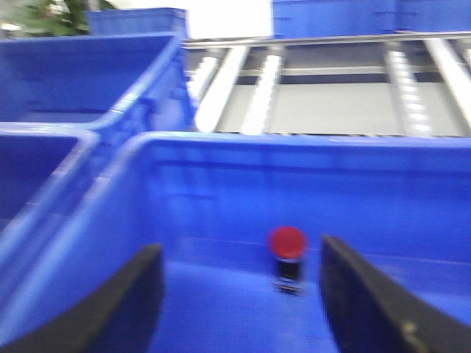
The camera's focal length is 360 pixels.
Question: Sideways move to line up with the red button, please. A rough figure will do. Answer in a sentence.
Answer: The side offset from the fingertips to the red button works out to 0.05 m to the right.

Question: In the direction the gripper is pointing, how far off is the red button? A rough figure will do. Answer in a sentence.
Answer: Only counting the approach direction, the red button is forward of the fingertip plane by 0.22 m.

